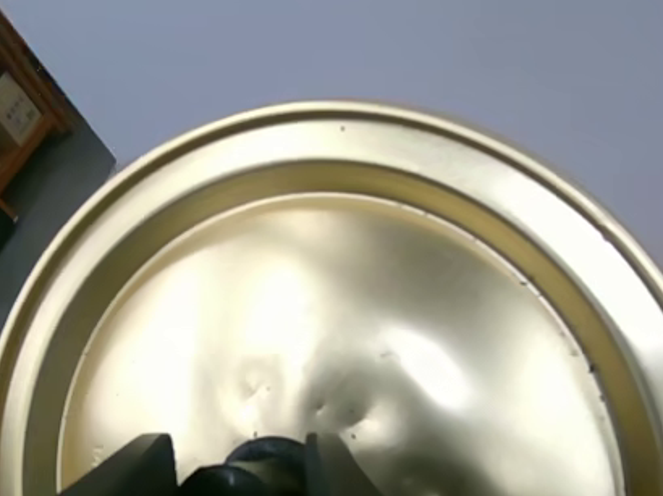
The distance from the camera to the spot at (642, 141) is 39.6 cm.
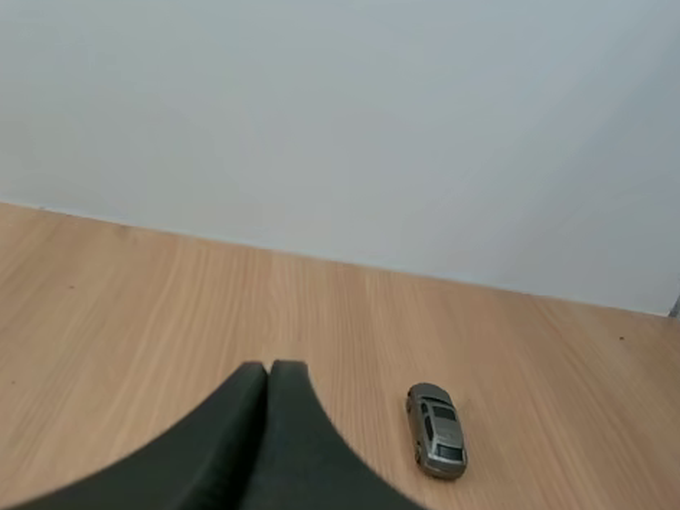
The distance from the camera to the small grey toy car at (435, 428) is 32.3 cm.
